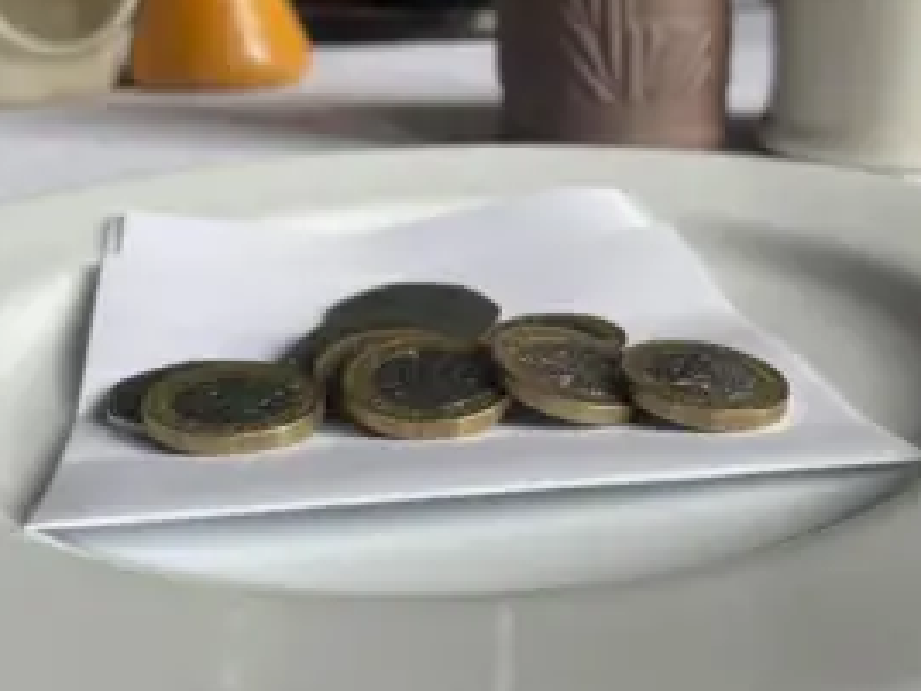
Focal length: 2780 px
Estimate the distance between the camera and pixel (678, 500). Tell me briefly.
Answer:
Roughly 13.0 inches.
Estimate the distance between the camera and the stack of coins. Tell me briefly.
Answer:
Roughly 14.0 inches.
Estimate the distance between the camera and the gold coin at (231, 407). Tell me briefly.
Answer:
Roughly 13.7 inches.
